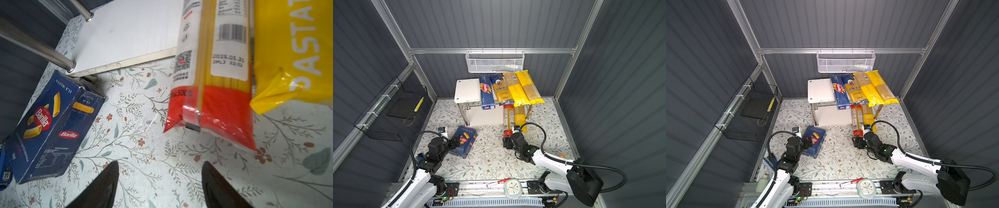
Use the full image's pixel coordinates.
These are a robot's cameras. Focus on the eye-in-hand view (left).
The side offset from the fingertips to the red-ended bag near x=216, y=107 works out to 5 cm to the right.
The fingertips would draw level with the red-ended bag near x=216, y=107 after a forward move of 3 cm.
